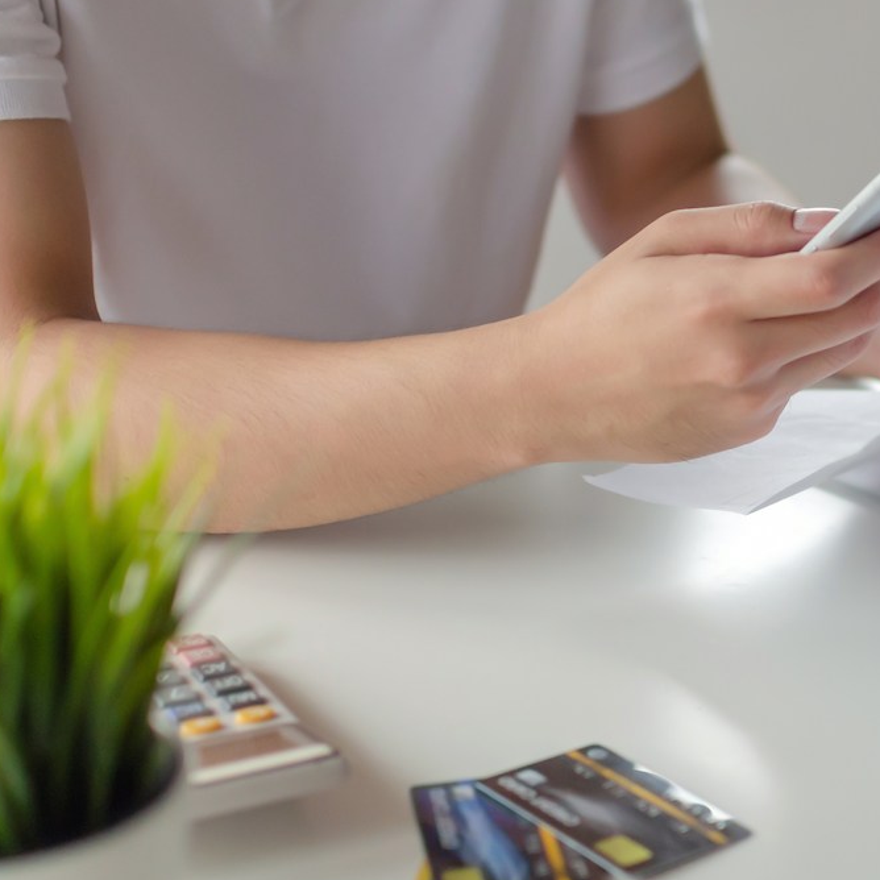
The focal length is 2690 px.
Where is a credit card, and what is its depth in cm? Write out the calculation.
Pixel: (615, 809)
Edge pixels: (484, 779), (747, 835)
Span in the image = √((747 - 484)² + (835 - 779)²) = 269 px
Physical span ≈ 8.2 cm
Depth = focal length · physical span / span in the image = 2690 · 8.2 / 269 = 82.0 cm
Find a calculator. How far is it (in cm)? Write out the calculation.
Pixel: (235, 733)
Edge pixels: (164, 655), (299, 796)
Span in the image = √((299 - 164)² + (796 - 655)²) = 195 px
Physical span ≈ 6.0 cm
Depth = focal length · physical span / span in the image = 2690 · 6.0 / 195 = 82.8 cm
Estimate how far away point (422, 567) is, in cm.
100.2
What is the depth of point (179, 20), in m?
1.171
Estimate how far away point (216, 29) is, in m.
1.185
